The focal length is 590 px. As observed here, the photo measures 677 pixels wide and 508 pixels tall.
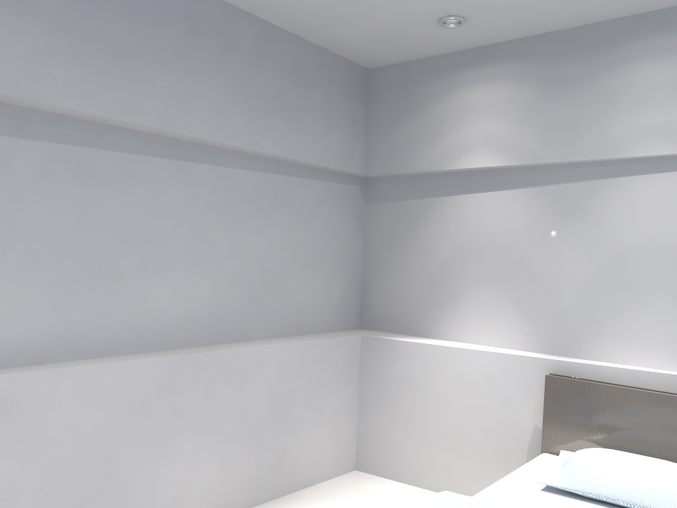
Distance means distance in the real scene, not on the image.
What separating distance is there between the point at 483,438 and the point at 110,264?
7.50 ft

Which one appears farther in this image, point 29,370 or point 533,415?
point 533,415

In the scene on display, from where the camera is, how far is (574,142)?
3.25 metres

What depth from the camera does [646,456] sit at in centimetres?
283

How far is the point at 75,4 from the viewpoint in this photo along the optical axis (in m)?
2.48

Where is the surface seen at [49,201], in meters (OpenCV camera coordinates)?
(-1.26, -0.23, 2.56)

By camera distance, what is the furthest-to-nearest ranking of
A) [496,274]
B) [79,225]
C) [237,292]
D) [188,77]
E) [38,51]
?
[496,274] > [237,292] > [188,77] > [79,225] > [38,51]

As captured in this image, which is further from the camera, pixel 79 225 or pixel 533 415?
pixel 533 415

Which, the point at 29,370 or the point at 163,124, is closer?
the point at 29,370

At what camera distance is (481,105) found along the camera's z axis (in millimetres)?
3604

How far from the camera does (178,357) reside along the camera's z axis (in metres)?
2.91

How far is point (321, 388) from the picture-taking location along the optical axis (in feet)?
12.0

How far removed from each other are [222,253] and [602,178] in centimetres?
214

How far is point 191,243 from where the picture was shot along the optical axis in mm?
3132

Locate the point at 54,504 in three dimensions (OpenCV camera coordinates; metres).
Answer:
(-1.21, 1.06, 2.49)

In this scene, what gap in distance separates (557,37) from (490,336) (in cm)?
179

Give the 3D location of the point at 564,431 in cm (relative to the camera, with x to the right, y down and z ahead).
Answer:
(119, 93, 308)

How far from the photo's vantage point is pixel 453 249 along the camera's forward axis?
3.80m

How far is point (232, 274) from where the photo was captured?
3352 millimetres

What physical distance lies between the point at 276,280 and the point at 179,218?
0.79 m

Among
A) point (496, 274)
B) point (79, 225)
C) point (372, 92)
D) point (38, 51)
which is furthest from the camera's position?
point (372, 92)

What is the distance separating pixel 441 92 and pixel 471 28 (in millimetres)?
499

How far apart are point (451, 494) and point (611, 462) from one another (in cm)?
79
